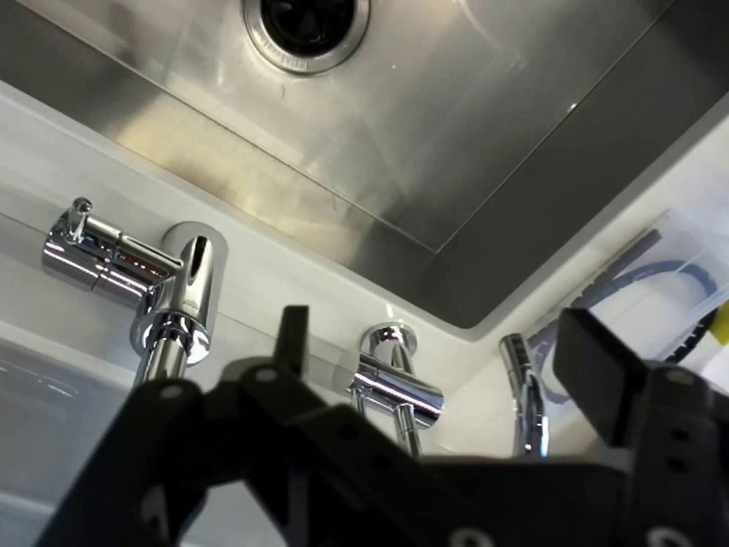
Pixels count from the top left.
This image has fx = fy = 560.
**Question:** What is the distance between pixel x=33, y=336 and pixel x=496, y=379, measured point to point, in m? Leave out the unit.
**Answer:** 0.421

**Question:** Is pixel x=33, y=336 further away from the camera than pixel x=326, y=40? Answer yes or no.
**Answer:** no

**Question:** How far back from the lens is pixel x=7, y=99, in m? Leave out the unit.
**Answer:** 0.361

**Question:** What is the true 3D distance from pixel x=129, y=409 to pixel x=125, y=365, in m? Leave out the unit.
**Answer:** 0.315

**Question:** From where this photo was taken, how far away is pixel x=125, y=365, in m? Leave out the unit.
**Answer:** 0.389

